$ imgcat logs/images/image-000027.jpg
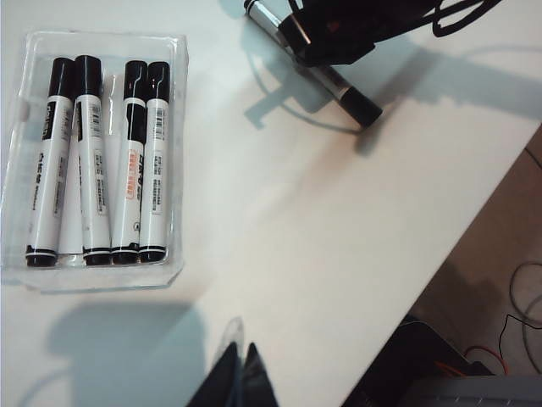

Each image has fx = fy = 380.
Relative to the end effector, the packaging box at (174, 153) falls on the left.
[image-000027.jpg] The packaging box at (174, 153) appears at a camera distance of 10.1 inches.
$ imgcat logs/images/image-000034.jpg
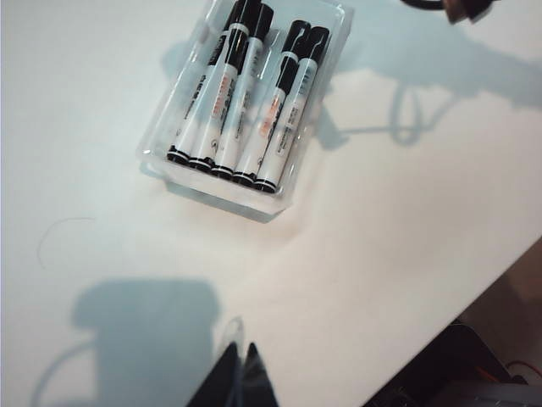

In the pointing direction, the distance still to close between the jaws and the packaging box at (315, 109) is 9.1 inches.
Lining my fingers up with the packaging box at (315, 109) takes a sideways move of 1.4 inches to the right.
